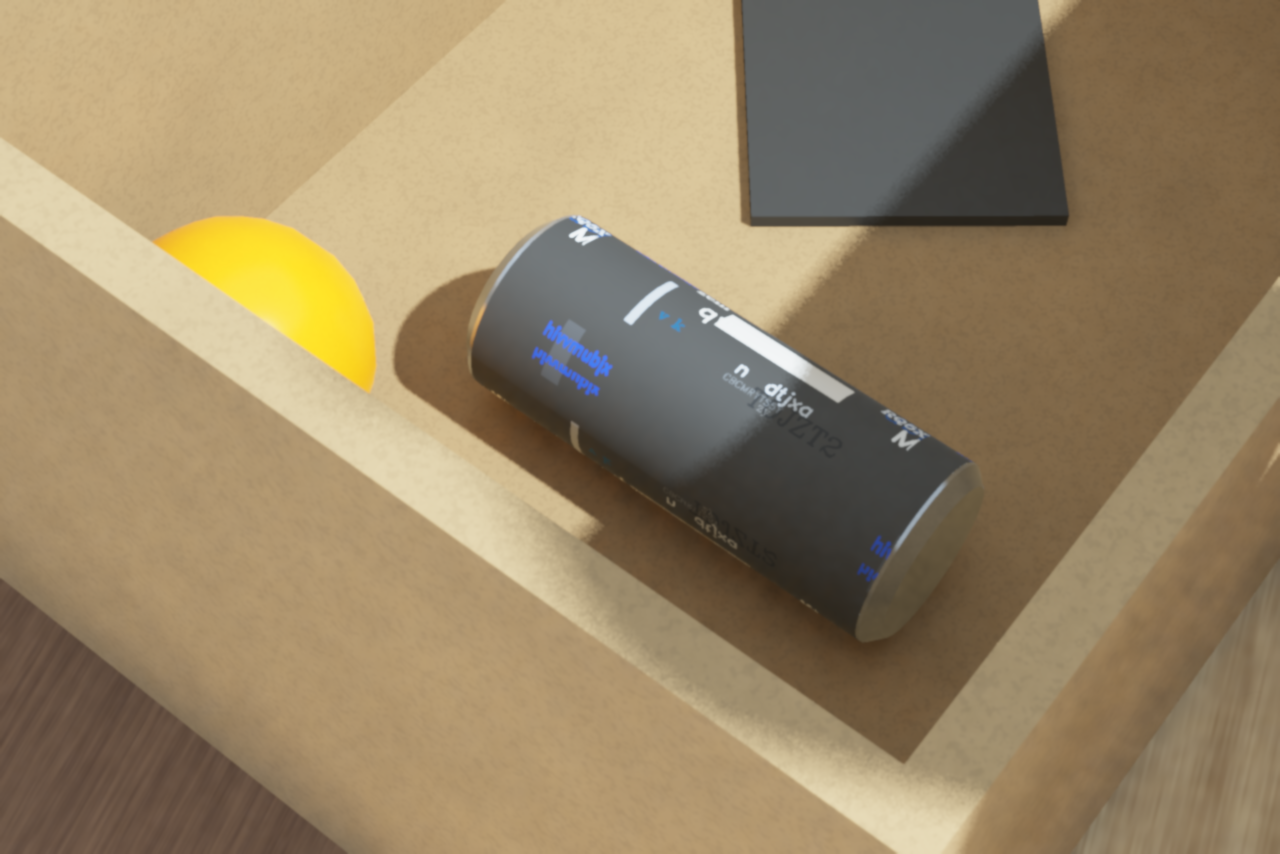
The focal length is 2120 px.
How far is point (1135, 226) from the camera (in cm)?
61.8
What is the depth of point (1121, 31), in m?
0.659
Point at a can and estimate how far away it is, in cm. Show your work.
Position in the image: (724, 425)
Edge pixels: (494, 270), (945, 570)
Apparent size = sqrt((945 - 494)^2 + (570 - 270)^2) = 542 px
Actual size ≈ 13.9 cm
Depth = focal length * actual size / apparent size = 2120 * 13.9 / 542 = 54.4 cm
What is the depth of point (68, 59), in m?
0.509
